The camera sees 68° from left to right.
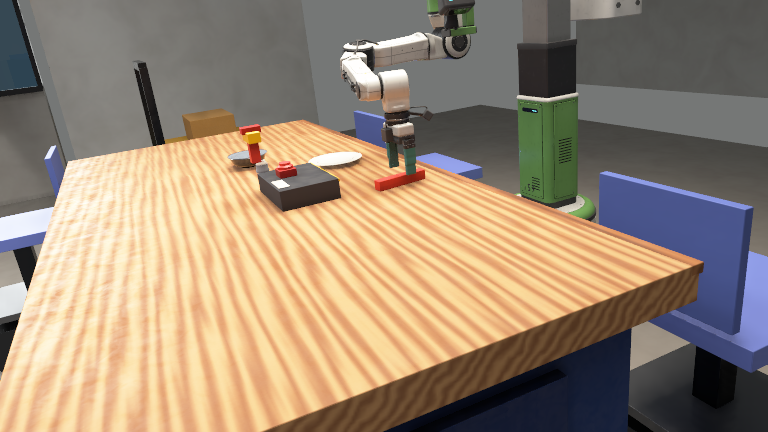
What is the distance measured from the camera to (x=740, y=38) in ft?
20.835

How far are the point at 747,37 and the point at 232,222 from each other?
6.852 m

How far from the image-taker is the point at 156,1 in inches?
215.52

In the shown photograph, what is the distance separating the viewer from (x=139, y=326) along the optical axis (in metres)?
0.940

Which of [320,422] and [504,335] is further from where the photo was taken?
[504,335]

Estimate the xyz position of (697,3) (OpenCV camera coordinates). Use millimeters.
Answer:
(3696, -2505, 6706)

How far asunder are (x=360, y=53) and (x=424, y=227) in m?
0.727

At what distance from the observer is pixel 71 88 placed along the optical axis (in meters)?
5.357

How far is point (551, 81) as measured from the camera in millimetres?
2091

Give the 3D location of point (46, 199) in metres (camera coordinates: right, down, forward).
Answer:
(-3.206, -0.157, 5.403)

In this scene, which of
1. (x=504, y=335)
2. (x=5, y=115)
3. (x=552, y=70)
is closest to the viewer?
(x=504, y=335)

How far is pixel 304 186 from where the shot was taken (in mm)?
1447

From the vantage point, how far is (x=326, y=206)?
1.447m

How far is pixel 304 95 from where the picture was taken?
20.771 feet

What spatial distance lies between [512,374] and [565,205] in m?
1.574

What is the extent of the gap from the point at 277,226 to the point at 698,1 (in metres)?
7.120

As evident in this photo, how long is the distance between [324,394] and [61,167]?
2.470 meters

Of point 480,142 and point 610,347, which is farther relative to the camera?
point 480,142

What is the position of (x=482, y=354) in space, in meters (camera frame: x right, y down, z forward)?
(0.135, 0.190, 0.780)

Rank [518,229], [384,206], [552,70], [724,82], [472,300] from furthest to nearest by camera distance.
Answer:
[724,82], [552,70], [384,206], [518,229], [472,300]

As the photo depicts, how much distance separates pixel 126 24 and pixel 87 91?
0.738m

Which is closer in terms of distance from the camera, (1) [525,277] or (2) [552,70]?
(1) [525,277]

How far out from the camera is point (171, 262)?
119.6cm
